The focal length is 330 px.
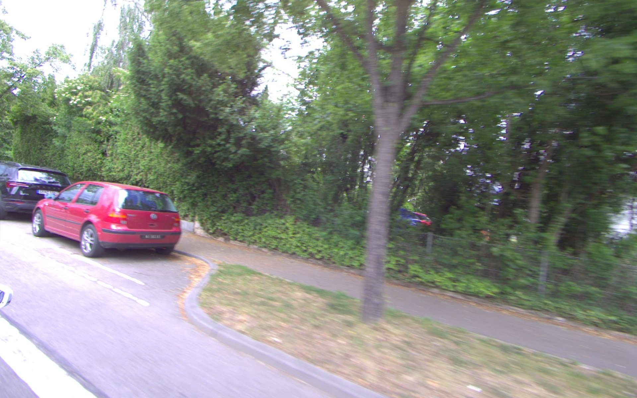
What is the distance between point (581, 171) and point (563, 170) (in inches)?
11.3

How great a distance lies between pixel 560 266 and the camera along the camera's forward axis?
5.80 m

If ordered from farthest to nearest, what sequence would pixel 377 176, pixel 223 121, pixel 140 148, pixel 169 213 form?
pixel 140 148, pixel 223 121, pixel 169 213, pixel 377 176

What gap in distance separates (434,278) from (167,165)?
900 centimetres

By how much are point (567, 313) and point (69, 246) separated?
9.80 m

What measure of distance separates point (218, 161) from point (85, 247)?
3.79 m

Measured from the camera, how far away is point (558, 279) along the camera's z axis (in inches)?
236

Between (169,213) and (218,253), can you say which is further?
(218,253)

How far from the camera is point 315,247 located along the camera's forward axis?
330 inches

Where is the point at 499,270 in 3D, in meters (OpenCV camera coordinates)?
(3.60, 1.20, 6.56)

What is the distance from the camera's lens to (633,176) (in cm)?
624

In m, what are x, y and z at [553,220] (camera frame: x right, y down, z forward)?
(4.50, 0.23, 6.30)

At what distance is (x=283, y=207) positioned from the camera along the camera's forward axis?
30.4 feet

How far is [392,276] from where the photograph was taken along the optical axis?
286 inches

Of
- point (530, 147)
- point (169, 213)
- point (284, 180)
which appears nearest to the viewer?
point (169, 213)

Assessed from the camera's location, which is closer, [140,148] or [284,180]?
[284,180]

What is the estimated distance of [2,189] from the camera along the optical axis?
8.94m

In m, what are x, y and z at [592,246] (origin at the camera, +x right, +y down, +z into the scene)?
(4.81, 0.66, 5.78)

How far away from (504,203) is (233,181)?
7.62 meters

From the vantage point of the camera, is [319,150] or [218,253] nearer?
[218,253]

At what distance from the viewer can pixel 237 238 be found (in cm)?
986

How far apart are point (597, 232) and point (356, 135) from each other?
4622mm

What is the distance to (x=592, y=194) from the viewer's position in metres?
6.78
